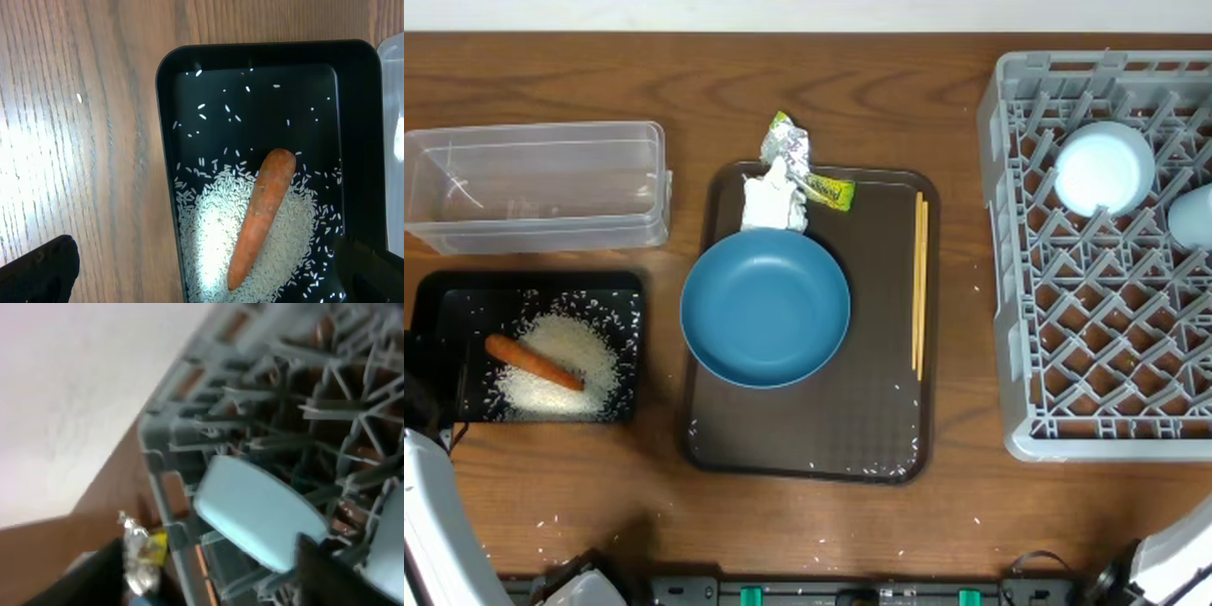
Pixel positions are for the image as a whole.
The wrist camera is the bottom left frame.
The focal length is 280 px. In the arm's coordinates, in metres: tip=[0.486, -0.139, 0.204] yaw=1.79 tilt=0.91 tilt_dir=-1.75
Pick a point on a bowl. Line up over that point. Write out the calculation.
Bowl: pixel (255, 522)
Where the gripper would land: (394, 485)
Error right in the picture ≈ -0.060 m
Error up in the picture ≈ -0.026 m
Picture right, in the arm's axes = (cos(yaw), sin(yaw)) = (cos(1.79), sin(1.79)) = (-0.217, 0.976)
Picture up, in the arm's axes = (-sin(yaw), cos(yaw)) = (-0.976, -0.217)
Move = error right × picture right + error up × picture up = -0.060 × (-0.217, 0.976) + (-0.026) × (-0.976, -0.217) = (0.038, -0.053) m
Target = tip + move = (0.486, -0.139) + (0.038, -0.053) = (0.524, -0.192) m
Length of the move = √(0.038² + (-0.053)²) = 0.065 m
Lined up before moving (within 0.02 m)? 0.065 ≥ 0.02, so no
